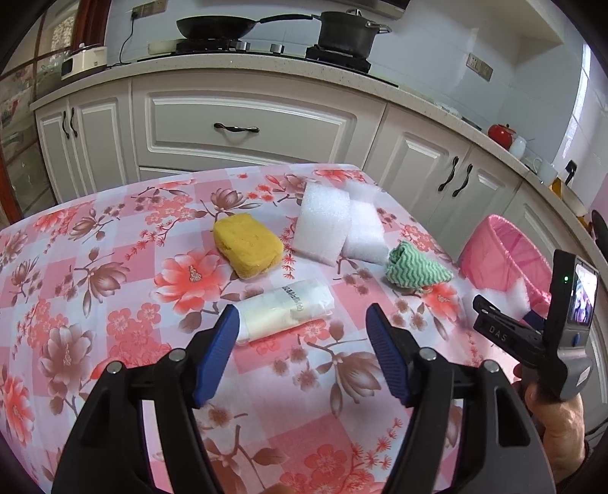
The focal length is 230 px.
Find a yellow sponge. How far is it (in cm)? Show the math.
Location: (247, 248)
Endpoints: (226, 259), (267, 228)
Size in the image = √((267 − 226)² + (259 − 228)²) = 51 px
True size ≈ 5.1 cm
Depth = focal length × true size / size in the image = 230 × 5.1 / 51 = 23.0 cm
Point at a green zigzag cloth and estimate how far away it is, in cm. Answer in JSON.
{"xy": [416, 267], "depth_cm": 23.0}
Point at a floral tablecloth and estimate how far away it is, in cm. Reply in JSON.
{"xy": [114, 304], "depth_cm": 16.5}
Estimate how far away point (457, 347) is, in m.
0.210
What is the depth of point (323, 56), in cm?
55.6
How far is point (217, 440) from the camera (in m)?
0.117
